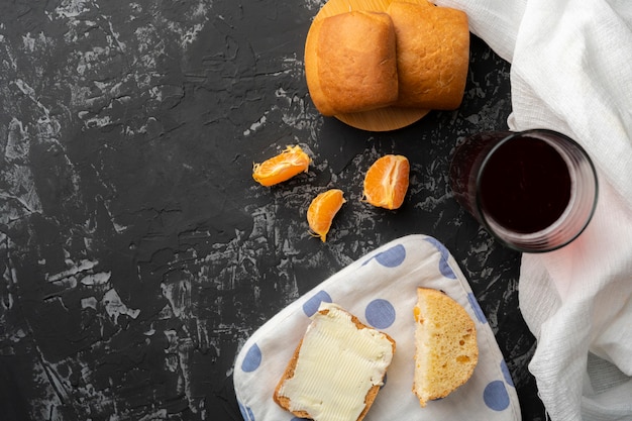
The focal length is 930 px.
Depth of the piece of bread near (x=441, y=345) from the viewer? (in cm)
Estimated at 64.8 cm.
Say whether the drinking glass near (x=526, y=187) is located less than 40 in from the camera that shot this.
Yes.
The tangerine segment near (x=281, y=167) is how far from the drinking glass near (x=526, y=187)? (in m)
approx 0.172 m
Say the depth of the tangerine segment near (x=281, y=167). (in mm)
It's 655 mm away.
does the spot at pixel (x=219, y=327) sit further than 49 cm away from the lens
Yes.
